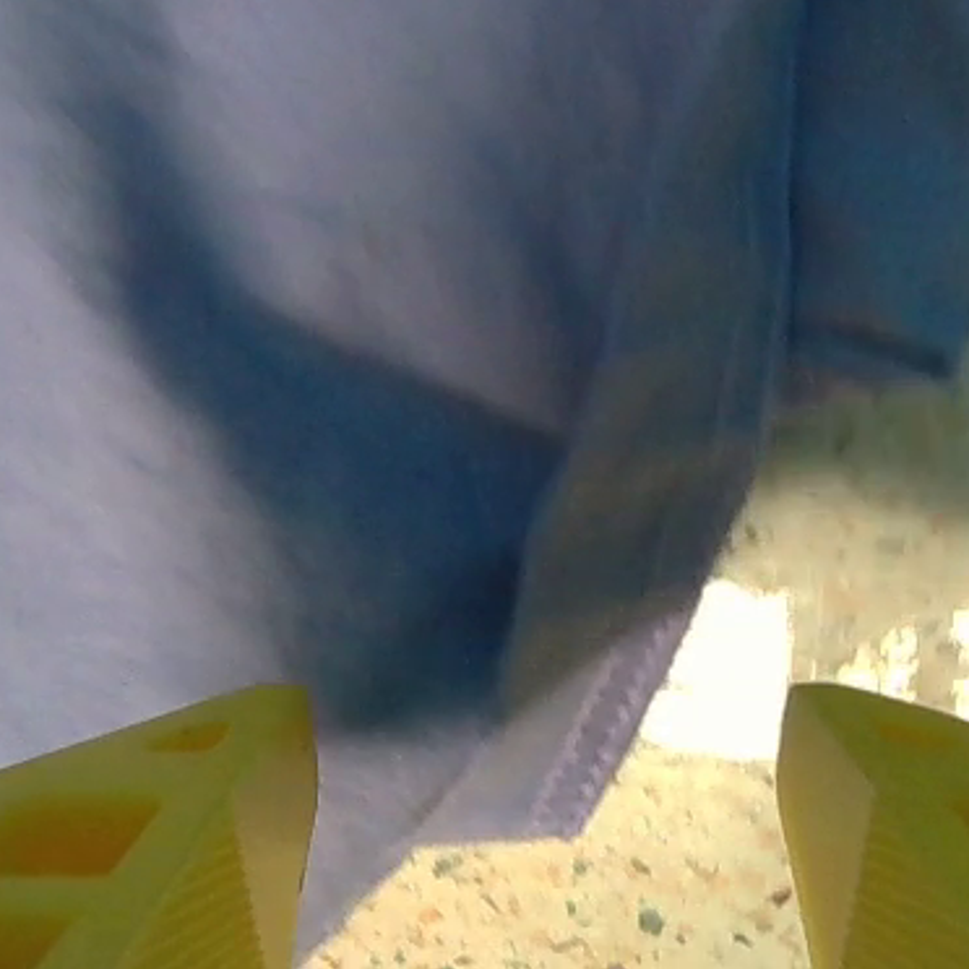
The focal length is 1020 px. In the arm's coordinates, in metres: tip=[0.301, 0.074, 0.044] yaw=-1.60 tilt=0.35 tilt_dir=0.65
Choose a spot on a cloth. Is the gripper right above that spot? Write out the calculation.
Cloth: pixel (298, 178)
Going straight down, the gripper lands at: (596, 608)
Error right in the picture ≈ -0.035 m
Error up in the picture ≈ 0.050 m
Picture right, in the arm's axes = (cos(yaw), sin(yaw)) = (cos(-1.60), sin(-1.60)) = (-0.029, -1.000)
Picture up, in the arm's axes = (-sin(yaw), cos(yaw)) = (1.000, -0.029)
Move = error right × picture right + error up × picture up = -0.035 × (-0.029, -1.000) + 0.050 × (1.000, -0.029) = (0.051, 0.034) m
Goal = tip + move = (0.301, 0.074) + (0.051, 0.034) = (0.352, 0.108) m
Length of the move = √(0.051² + 0.034²) = 0.061 m
Lined up (within 0.02 m)? 0.061 ≥ 0.02, so no
